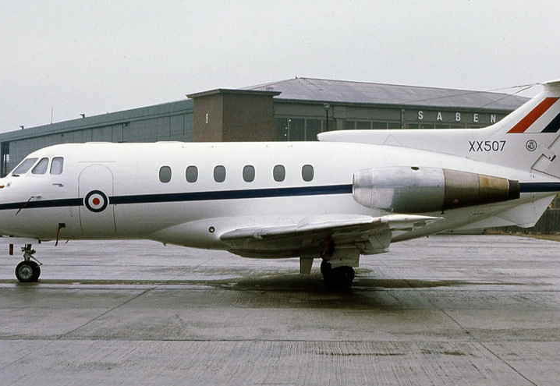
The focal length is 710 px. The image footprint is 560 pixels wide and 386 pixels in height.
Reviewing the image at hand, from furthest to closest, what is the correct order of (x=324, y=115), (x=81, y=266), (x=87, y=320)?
(x=324, y=115)
(x=81, y=266)
(x=87, y=320)

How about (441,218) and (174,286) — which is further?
(174,286)

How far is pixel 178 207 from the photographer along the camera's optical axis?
15.2m

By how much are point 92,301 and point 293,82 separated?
154ft

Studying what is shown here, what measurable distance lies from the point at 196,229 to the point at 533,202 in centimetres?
736

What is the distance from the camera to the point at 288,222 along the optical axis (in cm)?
1490

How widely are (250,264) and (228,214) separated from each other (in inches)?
276

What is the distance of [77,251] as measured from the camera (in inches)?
1070

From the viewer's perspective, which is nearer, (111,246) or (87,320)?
(87,320)

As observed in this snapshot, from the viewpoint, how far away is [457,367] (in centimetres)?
826

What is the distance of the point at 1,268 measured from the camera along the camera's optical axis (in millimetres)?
20109

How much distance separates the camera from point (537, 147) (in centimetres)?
1531

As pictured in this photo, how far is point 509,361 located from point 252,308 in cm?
536

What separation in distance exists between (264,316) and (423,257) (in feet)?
45.9

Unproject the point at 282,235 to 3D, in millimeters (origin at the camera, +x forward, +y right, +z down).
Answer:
(13541, 54, 821)

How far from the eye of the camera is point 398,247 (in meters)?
29.7

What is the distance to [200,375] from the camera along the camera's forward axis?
25.9ft

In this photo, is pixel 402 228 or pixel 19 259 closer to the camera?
pixel 402 228

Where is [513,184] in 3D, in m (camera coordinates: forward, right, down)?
(14.91, 4.99, -0.18)

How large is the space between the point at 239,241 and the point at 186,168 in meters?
2.10

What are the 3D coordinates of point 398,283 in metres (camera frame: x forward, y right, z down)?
(16.70, 2.83, 2.15)

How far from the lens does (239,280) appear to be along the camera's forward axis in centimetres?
1732

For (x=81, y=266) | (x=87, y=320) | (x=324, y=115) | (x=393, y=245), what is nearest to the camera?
(x=87, y=320)
